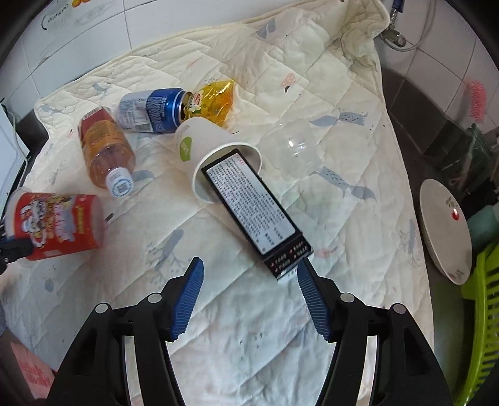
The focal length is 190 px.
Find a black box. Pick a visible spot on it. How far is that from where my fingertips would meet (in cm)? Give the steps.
Where the fingertips would meet: pixel (250, 265), depth ≈ 12.9 cm
Black box: pixel (253, 215), depth ≈ 16.9 cm
Ahead = object depth − fingertip depth = 16.9 − 12.9 = 4.0 cm
Right of the fingertips ≈ 0.2 cm
Down from the fingertips ≈ -3.4 cm
Straight-line distance = √(ahead² + right² + down²) = √(4.0² + 0.2² + (-3.4)²) = 5.3 cm
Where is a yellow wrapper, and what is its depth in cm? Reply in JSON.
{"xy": [215, 97], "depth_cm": 23.1}
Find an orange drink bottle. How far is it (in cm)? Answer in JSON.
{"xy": [104, 150], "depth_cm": 15.9}
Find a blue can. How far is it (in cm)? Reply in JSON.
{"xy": [150, 109], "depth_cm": 20.5}
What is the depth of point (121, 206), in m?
0.192
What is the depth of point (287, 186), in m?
0.211
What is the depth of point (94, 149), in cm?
15.5
